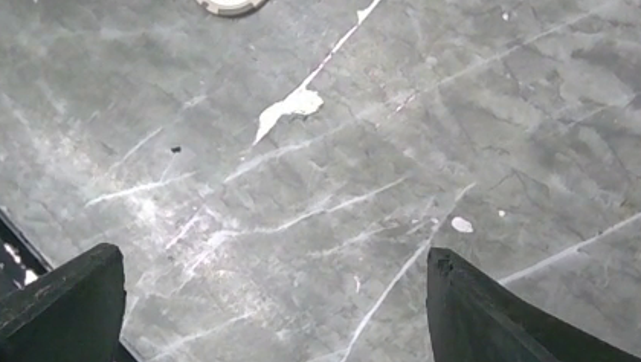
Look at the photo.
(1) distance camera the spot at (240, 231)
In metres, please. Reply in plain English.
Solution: Relative to the camera, the spot at (240, 231) sits at a depth of 0.276 m.
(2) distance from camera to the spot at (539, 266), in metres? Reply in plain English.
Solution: The estimated depth of the spot at (539, 266) from the camera is 0.252 m.
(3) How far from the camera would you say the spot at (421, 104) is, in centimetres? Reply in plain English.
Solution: From where the picture was taken, the spot at (421, 104) is about 26.3 cm away.
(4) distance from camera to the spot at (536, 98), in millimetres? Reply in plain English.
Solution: In this image, the depth of the spot at (536, 98) is roughly 255 mm.
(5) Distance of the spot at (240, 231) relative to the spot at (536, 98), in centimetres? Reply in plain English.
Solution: The distance of the spot at (536, 98) from the spot at (240, 231) is about 12.9 cm.
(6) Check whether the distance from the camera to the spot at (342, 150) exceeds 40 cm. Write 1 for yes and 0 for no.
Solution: 0
